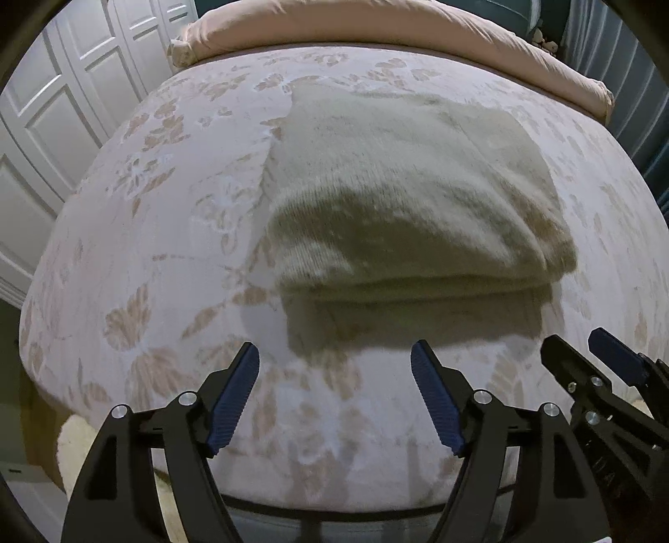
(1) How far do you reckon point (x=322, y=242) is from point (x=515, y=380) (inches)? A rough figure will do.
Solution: 7 in
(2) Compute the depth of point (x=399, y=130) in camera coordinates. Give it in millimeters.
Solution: 169 mm
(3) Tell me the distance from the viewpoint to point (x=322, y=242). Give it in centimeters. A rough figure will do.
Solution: 14 cm
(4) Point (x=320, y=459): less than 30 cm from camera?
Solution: Yes
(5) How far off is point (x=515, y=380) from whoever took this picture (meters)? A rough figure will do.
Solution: 0.16 m
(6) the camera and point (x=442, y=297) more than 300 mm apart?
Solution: No
